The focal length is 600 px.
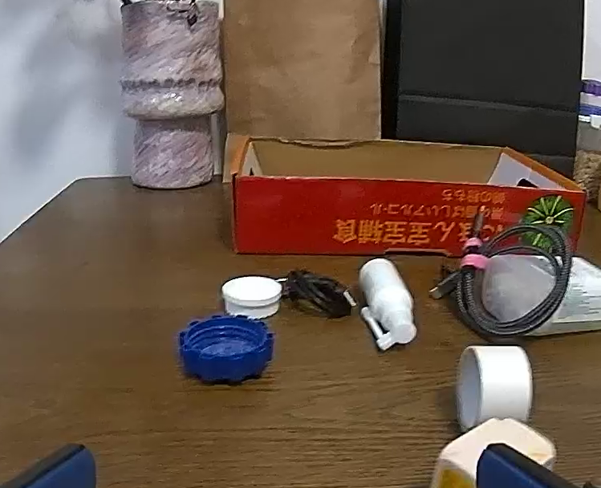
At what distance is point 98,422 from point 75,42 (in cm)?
68.1

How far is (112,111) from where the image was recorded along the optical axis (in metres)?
0.84

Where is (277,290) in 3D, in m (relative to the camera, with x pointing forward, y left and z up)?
(0.420, 0.016, -0.032)

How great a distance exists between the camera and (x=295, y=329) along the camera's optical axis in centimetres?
40.1

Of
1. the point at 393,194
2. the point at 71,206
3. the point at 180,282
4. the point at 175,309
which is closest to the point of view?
the point at 175,309

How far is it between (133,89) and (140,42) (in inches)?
2.40

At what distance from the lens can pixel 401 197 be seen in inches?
20.43

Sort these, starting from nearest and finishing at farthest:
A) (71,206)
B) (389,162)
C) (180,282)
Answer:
(180,282), (71,206), (389,162)

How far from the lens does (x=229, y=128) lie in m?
0.81

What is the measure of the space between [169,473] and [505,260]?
27.7 centimetres

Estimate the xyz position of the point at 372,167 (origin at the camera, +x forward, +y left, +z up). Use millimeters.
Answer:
(744, -90, 96)

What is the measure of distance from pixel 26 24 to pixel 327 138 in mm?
482

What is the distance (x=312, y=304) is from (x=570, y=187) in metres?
0.30

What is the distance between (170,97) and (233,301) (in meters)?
0.39

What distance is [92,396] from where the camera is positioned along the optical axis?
1.038 feet

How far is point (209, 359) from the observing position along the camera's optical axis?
319 mm

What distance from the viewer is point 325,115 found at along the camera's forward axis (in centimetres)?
77.7

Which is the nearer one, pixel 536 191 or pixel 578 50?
pixel 536 191

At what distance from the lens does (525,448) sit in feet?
0.71

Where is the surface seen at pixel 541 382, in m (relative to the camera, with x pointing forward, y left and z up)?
(0.341, -0.149, -0.083)

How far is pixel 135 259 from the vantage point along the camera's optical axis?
0.52m

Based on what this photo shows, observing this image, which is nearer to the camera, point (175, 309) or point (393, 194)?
point (175, 309)

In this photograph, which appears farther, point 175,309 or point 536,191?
point 536,191
